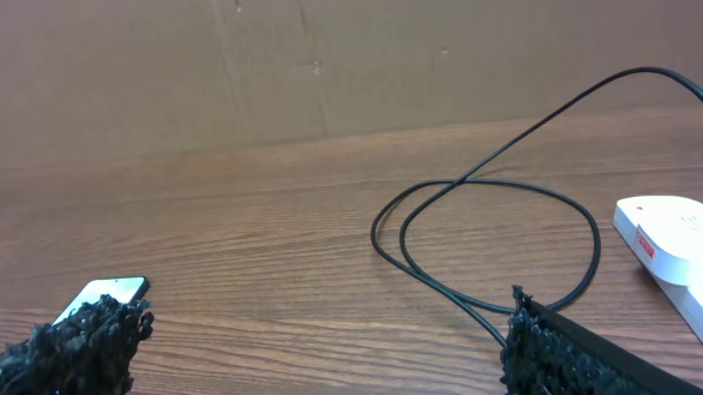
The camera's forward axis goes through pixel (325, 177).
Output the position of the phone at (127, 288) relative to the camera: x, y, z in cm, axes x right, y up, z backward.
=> [-20.0, -11.3, -39.1]
